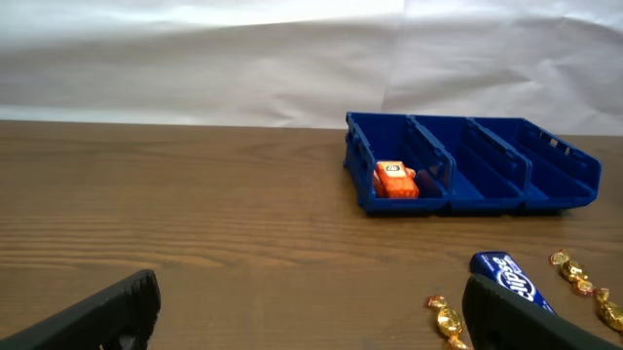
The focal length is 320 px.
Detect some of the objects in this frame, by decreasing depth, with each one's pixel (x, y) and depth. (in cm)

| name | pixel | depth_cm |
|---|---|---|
| blue plastic bin | [370, 138] | 50.0 |
| blue plastic bin | [490, 175] | 43.6 |
| blue plastic bin | [563, 176] | 42.9 |
| gold wrapped candy | [571, 270] | 32.6 |
| blue candy packet | [499, 267] | 30.3 |
| gold wrapped candy | [450, 323] | 26.6 |

